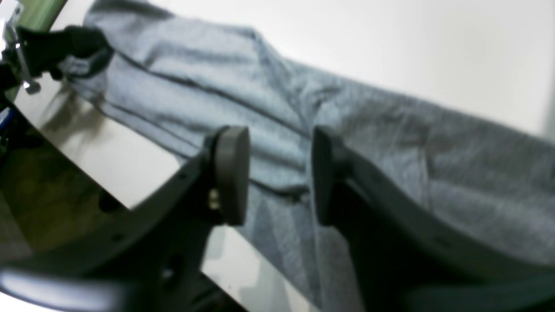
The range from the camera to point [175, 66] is 300mm.
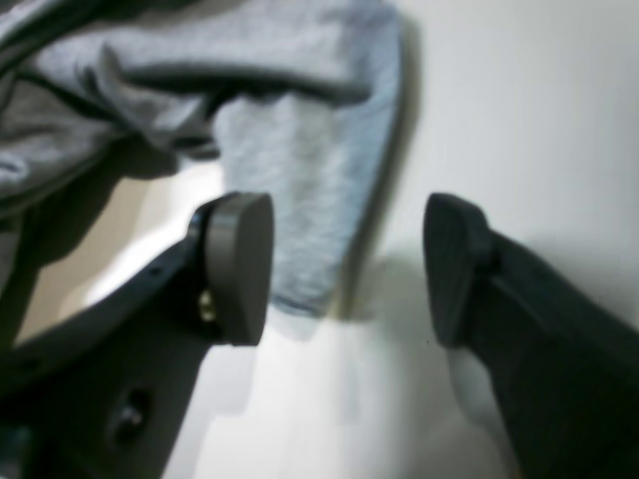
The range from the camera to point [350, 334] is 158mm.
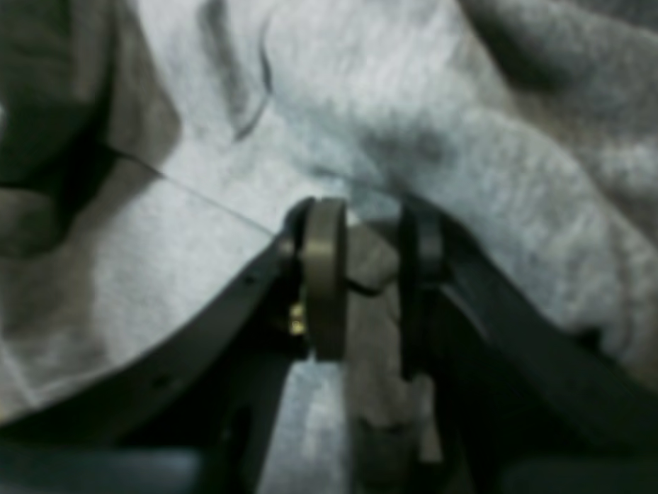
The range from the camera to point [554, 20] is 100mm.
